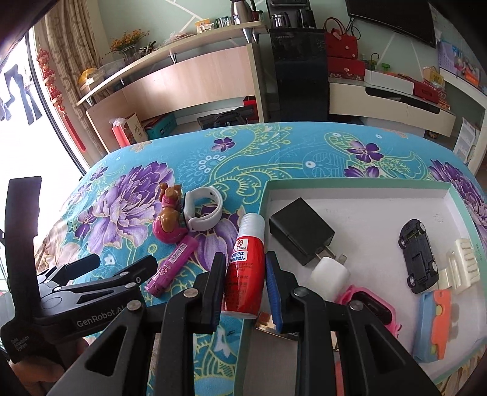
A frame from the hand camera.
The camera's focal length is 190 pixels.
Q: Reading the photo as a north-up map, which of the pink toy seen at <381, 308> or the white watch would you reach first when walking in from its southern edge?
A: the pink toy
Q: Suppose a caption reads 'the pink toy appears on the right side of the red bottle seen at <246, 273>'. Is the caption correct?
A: yes
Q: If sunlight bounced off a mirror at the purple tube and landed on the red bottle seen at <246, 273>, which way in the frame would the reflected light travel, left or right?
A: right
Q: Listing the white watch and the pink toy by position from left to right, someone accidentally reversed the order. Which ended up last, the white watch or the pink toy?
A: the white watch
